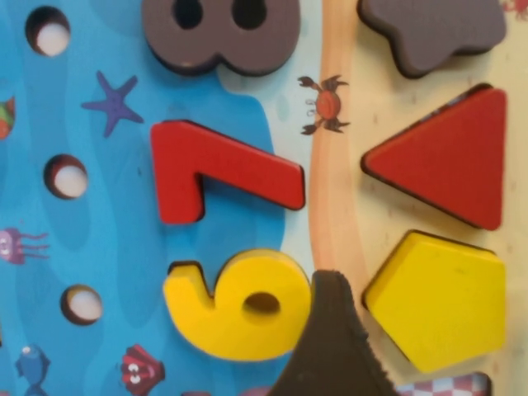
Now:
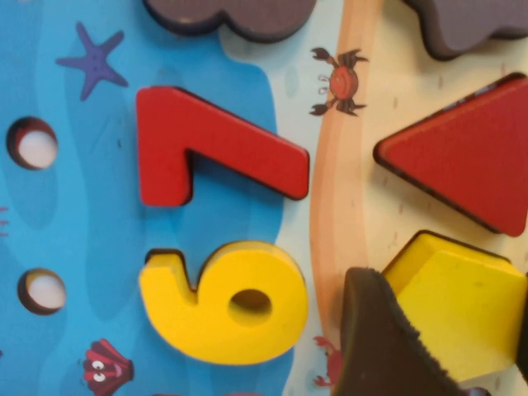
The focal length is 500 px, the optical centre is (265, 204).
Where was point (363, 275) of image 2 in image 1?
on the gripper
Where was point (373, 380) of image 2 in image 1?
on the gripper
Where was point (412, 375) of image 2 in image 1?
on the gripper
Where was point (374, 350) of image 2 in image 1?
on the gripper
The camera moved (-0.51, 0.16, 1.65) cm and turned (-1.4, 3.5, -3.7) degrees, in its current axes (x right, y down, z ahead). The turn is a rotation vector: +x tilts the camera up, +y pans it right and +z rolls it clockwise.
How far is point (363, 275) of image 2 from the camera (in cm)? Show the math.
Same point in image 1: it moves with the camera, so can't triangulate
Depth by eye: about 11.0 cm
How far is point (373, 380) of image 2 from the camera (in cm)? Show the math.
Same point in image 1: it moves with the camera, so can't triangulate
Depth by eye: about 6.8 cm
